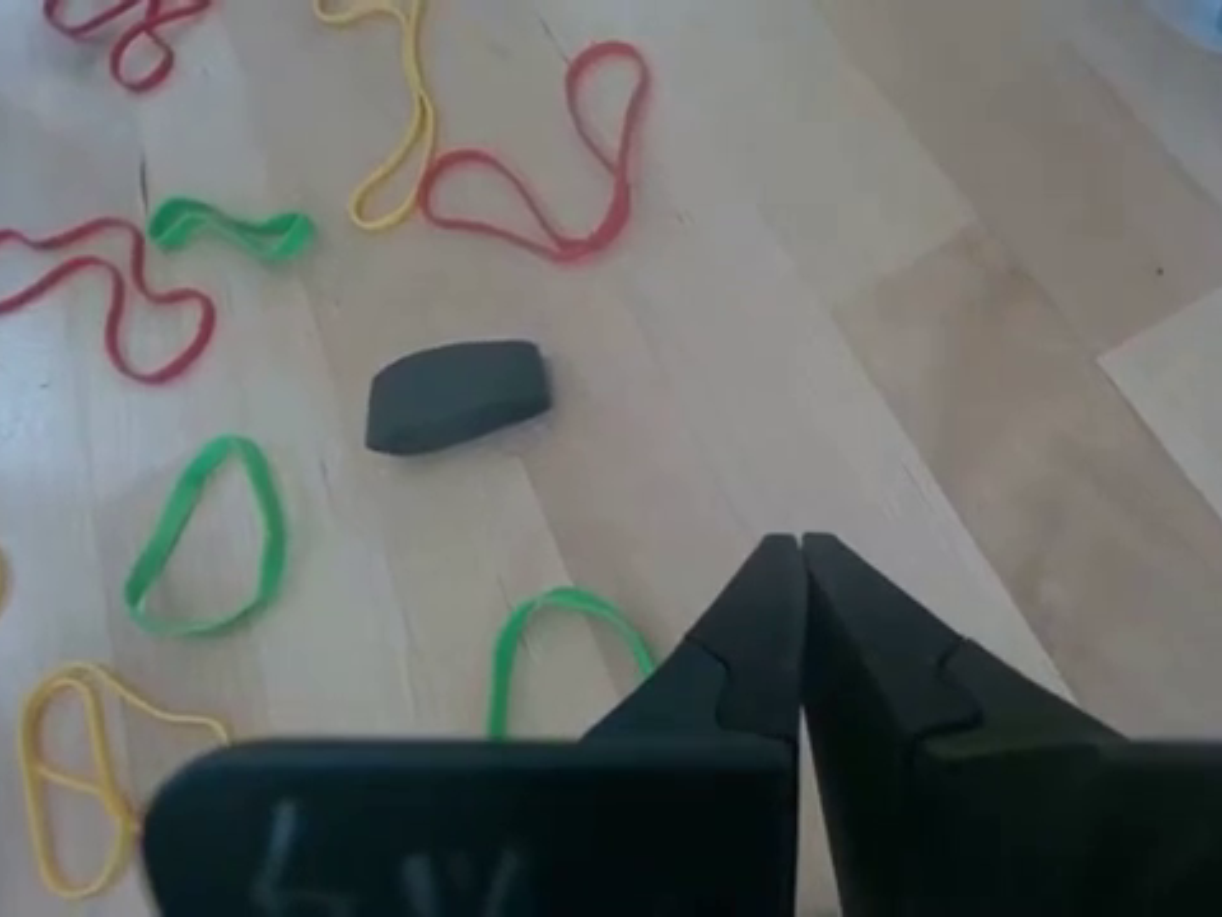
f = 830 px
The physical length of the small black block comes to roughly 5.1 cm.
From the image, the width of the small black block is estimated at 2.7 cm.
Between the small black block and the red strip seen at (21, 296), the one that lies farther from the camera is the red strip.
